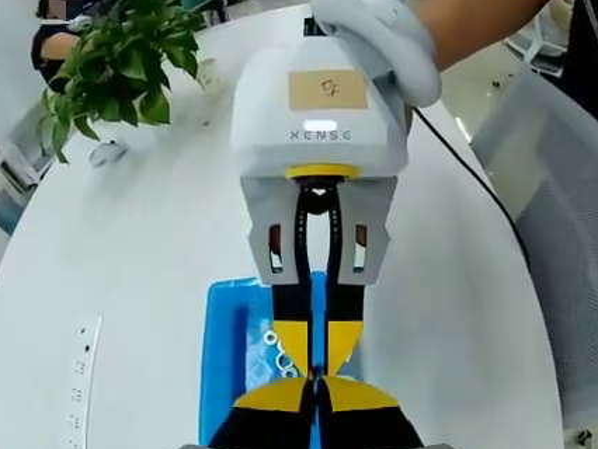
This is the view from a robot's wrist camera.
Operator: How far from the camera would you say the container at (225,343) is?
Robot: Maybe 27.9 cm.
Operator: Determine whether the surface at (164,213) or the surface at (129,303) is closer to the camera.
Robot: The surface at (129,303) is nearer.
Operator: For this image, determine the depth of the surface at (296,309).
Robot: Maybe 16.7 cm.
Operator: Is the separation between the surface at (402,21) and the camera under 3.9 cm?
Robot: No.
Operator: Estimate, in the real 3D scene, the distance from the container at (225,343) to the surface at (223,327).
Robot: It's about 1.6 cm.
Operator: How distant is the surface at (129,303) from the surface at (164,213)?
Robot: About 15.7 cm, straight-line.
Operator: Give the depth of the surface at (223,327) relative to the camera.
Robot: I'd estimate 28.5 cm.
